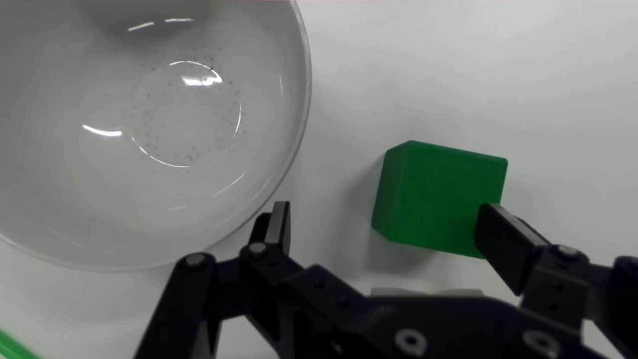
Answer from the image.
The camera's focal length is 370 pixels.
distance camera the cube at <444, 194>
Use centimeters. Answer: 17.4
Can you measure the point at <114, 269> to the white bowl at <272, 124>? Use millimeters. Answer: 103
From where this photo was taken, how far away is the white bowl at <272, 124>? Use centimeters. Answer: 20.1
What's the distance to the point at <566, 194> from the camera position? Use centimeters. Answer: 22.9
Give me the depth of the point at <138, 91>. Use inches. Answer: 8.4
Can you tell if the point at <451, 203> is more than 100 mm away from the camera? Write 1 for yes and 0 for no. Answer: 1
